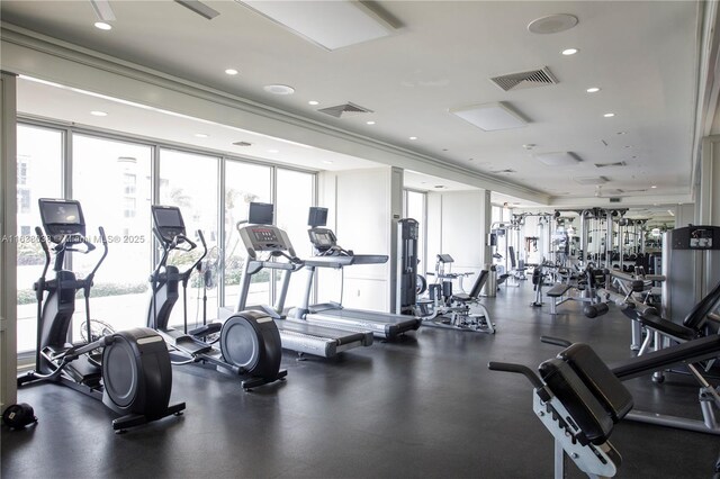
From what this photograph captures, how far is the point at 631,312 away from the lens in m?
4.12

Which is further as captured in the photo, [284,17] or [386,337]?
[386,337]

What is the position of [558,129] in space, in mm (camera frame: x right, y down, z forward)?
(2834, -1566, 6602)

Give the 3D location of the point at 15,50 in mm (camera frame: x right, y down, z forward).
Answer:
(-2608, -1434, 3498)

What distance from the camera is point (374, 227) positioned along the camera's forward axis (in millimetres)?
8211

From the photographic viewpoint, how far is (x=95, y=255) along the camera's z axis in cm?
588

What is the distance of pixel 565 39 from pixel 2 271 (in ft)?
15.1

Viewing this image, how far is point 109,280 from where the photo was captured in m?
5.99

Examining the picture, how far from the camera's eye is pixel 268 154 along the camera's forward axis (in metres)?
7.20

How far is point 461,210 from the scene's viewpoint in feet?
39.2

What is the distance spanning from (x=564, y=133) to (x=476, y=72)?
123 inches

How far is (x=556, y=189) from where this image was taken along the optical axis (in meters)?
14.6

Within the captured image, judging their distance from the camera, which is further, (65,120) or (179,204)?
(179,204)

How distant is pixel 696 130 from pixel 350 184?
5250 millimetres

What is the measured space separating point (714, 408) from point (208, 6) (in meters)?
5.06

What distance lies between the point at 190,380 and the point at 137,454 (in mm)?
1601

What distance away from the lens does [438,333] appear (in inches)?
280

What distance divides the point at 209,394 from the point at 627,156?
8400 mm

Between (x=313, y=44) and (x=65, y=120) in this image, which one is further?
(x=65, y=120)

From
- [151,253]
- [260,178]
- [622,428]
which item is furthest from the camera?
[260,178]

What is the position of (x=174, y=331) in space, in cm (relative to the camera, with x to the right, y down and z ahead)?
(-211, 104, 526)

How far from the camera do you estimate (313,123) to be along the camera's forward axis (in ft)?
20.7

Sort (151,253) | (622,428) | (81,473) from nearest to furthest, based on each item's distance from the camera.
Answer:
(81,473), (622,428), (151,253)
